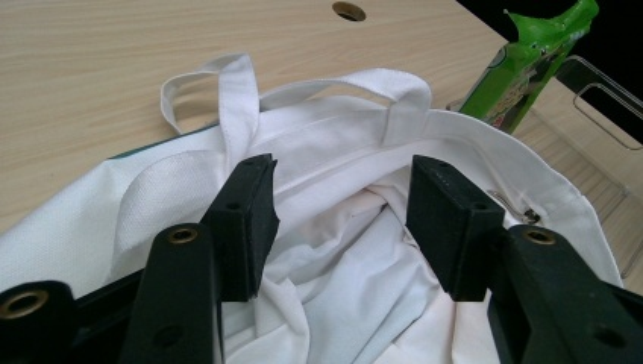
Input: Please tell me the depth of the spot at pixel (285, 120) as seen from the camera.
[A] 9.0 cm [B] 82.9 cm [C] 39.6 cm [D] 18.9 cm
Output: D
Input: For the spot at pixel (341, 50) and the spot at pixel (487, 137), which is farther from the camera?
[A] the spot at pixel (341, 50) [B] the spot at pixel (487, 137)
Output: A
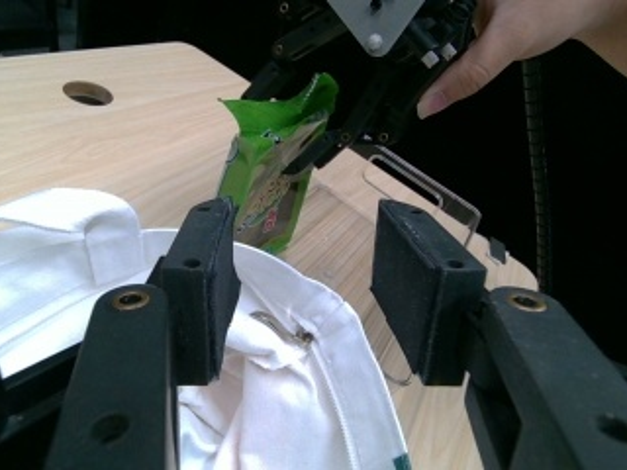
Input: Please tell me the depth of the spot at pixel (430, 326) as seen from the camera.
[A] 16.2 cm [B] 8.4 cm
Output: B
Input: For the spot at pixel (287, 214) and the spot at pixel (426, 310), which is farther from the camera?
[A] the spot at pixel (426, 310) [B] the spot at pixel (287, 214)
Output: B
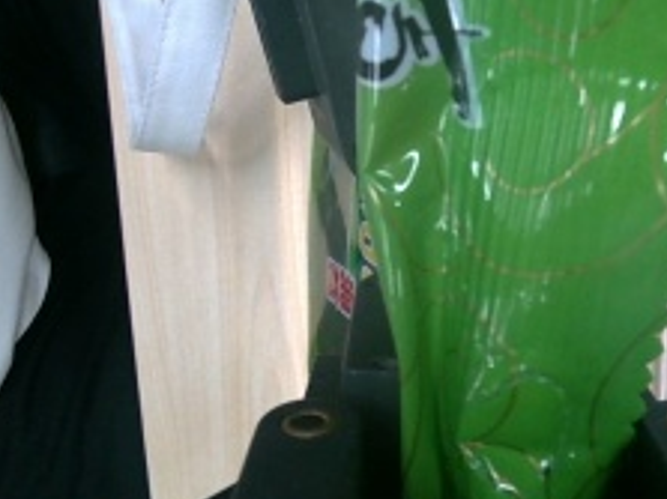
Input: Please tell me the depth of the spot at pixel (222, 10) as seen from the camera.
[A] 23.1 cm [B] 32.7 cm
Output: A
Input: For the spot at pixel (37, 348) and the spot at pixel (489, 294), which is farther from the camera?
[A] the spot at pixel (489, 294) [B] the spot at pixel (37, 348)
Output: B
